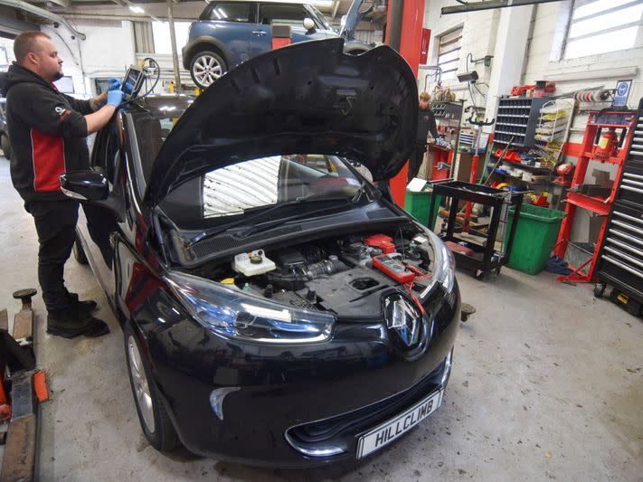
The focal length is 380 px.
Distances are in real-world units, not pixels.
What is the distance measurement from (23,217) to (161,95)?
12.2 feet

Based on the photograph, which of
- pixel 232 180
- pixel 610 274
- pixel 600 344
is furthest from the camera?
pixel 610 274

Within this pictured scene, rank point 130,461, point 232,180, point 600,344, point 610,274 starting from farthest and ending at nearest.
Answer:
1. point 610,274
2. point 600,344
3. point 232,180
4. point 130,461

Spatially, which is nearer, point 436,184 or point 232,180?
point 232,180

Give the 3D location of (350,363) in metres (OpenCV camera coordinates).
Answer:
(0.09, 0.38, 1.18)

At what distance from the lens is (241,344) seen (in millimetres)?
1126

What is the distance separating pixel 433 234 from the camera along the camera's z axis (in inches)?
78.7

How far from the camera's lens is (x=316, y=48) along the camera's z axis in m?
1.30

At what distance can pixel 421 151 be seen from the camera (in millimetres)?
4634

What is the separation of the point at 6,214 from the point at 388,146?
16.9 feet

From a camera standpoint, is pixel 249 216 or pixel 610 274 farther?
pixel 610 274

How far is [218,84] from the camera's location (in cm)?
125

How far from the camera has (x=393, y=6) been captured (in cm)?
336

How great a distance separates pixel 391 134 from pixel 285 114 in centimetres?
64

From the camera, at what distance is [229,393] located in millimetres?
1125

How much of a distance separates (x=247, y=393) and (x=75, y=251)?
10.1 feet

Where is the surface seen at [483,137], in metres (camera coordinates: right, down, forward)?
(2.28, -1.46, 5.37)

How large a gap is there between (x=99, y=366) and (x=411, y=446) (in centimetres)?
167

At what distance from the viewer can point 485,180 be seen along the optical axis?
5054mm

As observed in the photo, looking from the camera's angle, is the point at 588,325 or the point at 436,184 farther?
the point at 436,184

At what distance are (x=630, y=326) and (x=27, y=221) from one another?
240 inches

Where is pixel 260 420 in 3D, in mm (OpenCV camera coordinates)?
(-185, 543, 1145)

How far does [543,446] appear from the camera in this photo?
5.53ft
